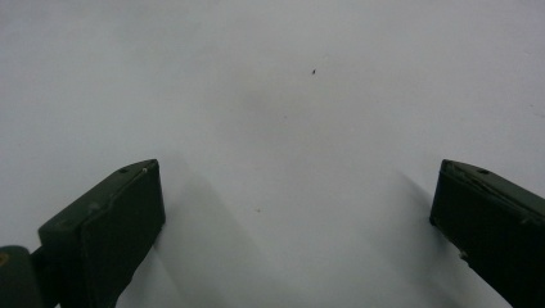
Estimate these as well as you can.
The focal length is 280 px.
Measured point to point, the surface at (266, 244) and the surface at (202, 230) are 0.022 m apart.
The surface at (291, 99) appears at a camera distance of 0.120 m.
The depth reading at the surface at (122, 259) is 0.066 m.
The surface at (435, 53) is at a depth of 0.131 m.
